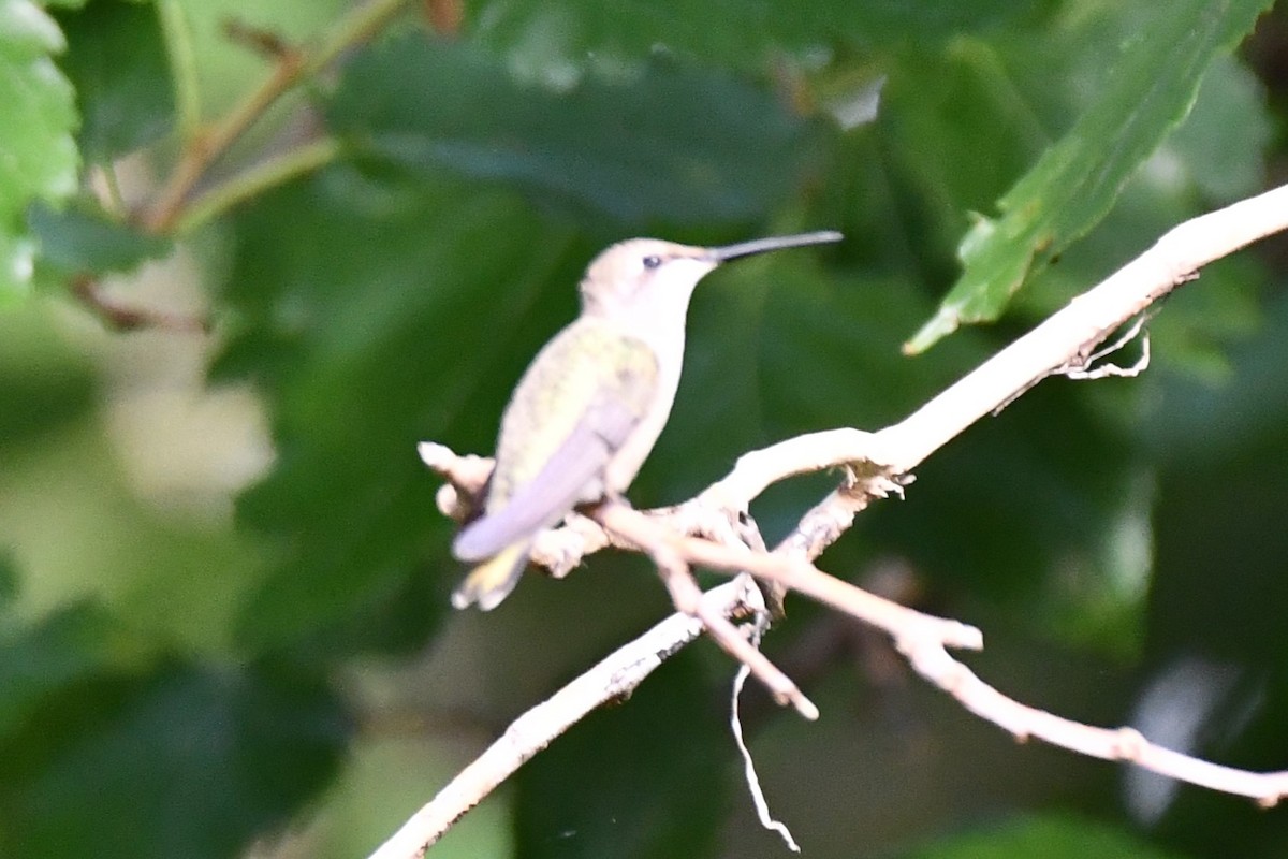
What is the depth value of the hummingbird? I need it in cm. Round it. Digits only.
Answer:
33
